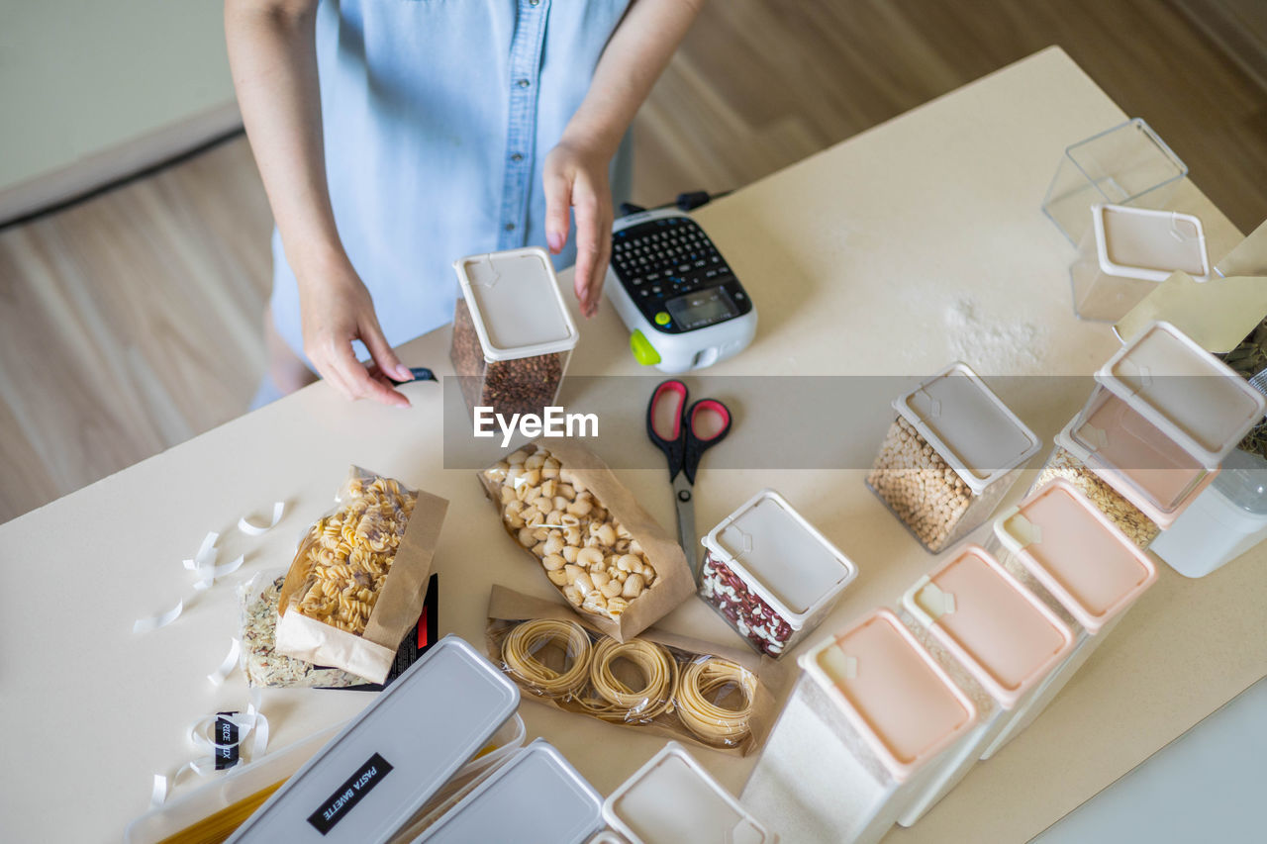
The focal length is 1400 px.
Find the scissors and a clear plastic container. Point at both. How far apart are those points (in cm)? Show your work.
Scissors: at (684, 451), depth ≈ 128.5 cm
Clear plastic container: at (982, 651), depth ≈ 97.4 cm
Gap in the image plane ≈ 23.7 cm
Depth gap = 128.5 - 97.4 = 31.1 cm
Distance = sqrt(gap in the image plane^2 + depth gap^2) = sqrt(23.7^2 + 31.1^2) = 39.1 cm
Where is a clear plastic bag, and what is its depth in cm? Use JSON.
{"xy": [632, 676], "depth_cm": 118.0}
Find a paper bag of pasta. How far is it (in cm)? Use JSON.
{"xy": [360, 576], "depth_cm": 112.2}
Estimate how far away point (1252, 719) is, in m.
0.868
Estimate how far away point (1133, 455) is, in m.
1.116
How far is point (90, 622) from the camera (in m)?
1.158
